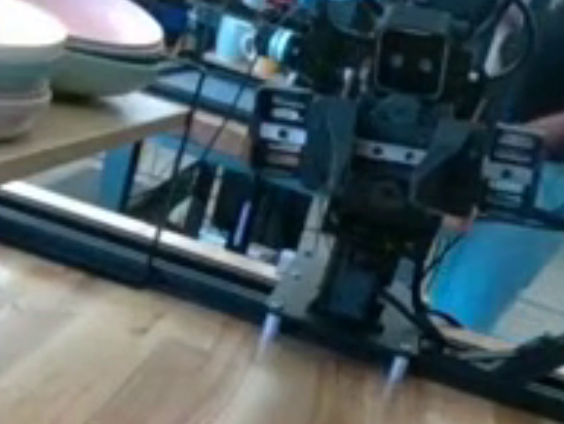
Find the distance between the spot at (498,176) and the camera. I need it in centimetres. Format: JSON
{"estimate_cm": 60.4}
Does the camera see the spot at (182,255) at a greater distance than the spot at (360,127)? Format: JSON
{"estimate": true}
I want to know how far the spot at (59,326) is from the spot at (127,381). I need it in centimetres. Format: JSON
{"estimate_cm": 8.2}
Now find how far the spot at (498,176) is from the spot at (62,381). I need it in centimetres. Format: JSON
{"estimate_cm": 29.8}
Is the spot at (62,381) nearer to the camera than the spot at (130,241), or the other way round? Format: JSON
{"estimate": "spot at (62,381)"}
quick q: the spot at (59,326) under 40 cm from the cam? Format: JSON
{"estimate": false}
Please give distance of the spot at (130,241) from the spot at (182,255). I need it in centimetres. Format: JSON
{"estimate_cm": 4.6}
